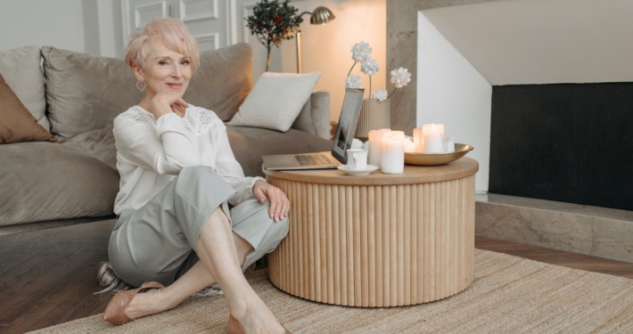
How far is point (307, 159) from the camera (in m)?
1.783
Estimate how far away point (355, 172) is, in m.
1.551
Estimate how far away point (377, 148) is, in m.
1.685
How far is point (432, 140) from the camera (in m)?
1.727
